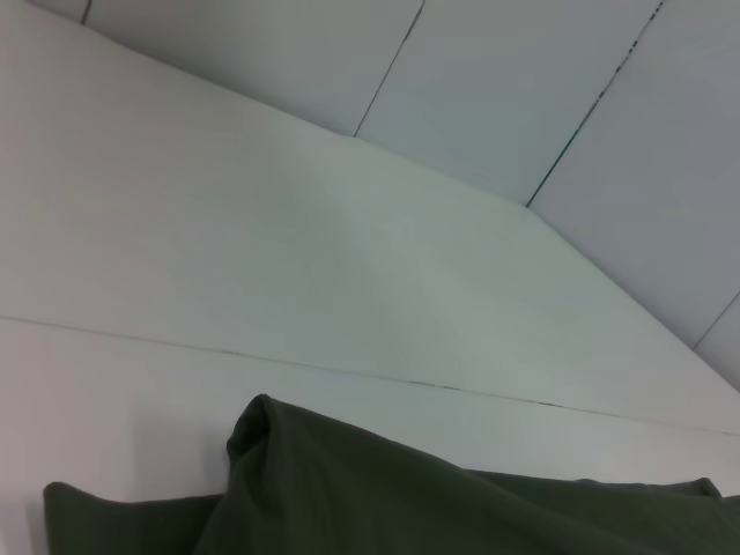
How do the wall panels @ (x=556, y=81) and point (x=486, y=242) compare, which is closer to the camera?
Point (x=486, y=242)

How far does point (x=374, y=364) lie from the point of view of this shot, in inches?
~18.8 inches

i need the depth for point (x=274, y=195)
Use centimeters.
~66.4 centimeters

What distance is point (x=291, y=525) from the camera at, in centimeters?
~31.2 centimeters

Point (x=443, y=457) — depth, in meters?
~0.422 meters

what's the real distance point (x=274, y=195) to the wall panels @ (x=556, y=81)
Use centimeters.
~66.3 centimeters

